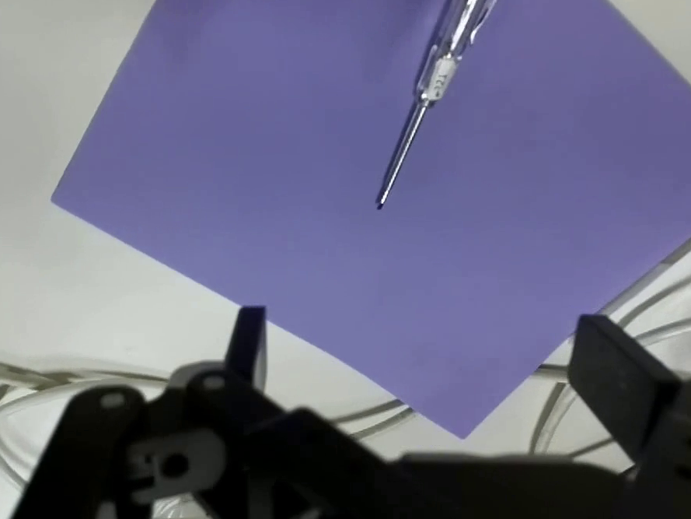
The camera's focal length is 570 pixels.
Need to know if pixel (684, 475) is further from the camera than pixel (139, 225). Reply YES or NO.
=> NO
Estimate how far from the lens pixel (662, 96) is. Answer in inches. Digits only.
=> 12.5
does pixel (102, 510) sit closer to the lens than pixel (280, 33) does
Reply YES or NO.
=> YES
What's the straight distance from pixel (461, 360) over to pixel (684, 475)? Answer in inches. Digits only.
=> 12.7
